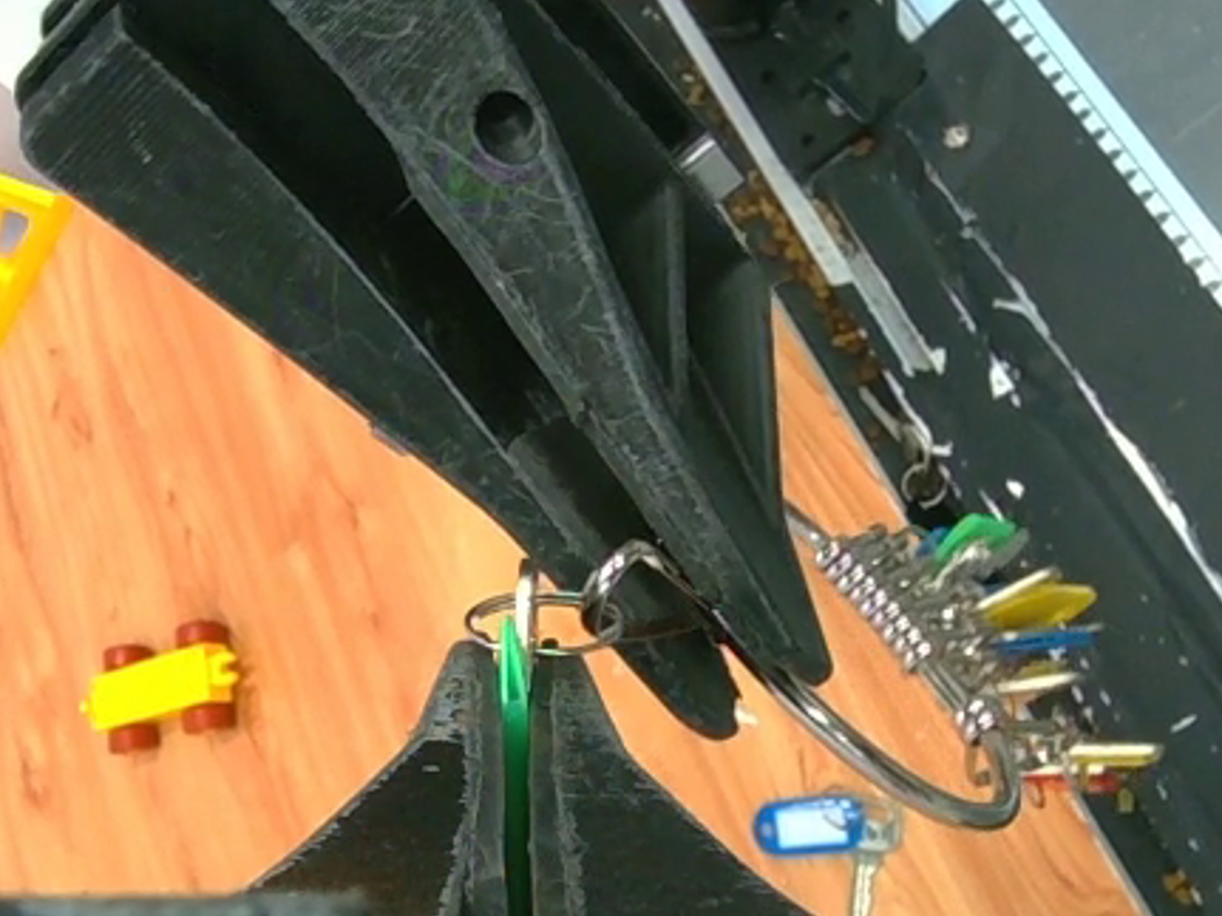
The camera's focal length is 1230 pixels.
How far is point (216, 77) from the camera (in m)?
0.154
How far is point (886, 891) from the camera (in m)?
0.483
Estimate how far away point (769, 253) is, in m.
0.563
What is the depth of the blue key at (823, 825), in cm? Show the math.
Real size ≈ 4.7 cm
Endpoints: (752, 825), (866, 825)
Size in pixels = 866 − 752 = 114 px
Distance = focal length × real size / size in pixels = 1230 × 4.7 / 114 = 50.7 cm
